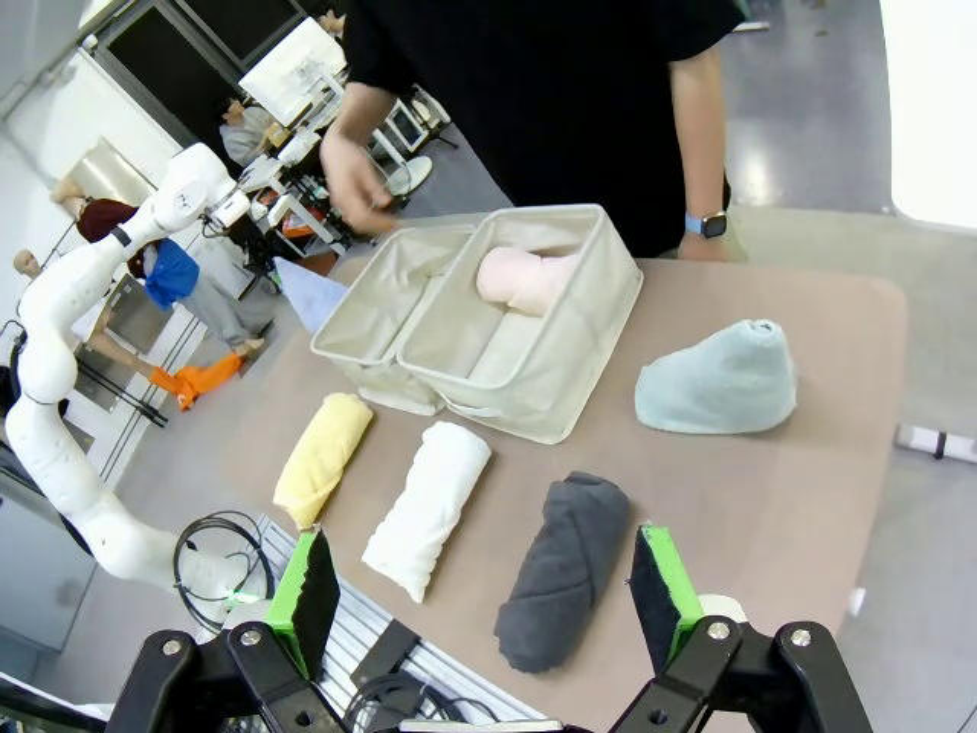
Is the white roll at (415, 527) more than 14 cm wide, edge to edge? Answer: No
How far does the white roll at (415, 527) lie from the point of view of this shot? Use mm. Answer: 647 mm, roughly.
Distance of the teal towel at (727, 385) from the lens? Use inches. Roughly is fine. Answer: It's roughly 19 in from the lens.
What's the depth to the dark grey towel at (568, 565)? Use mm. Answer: It's about 519 mm away.
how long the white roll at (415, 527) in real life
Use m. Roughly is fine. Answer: Around 0.21 m, longest side.
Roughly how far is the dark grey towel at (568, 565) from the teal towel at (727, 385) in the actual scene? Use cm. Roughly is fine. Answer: Looks like 23 cm.
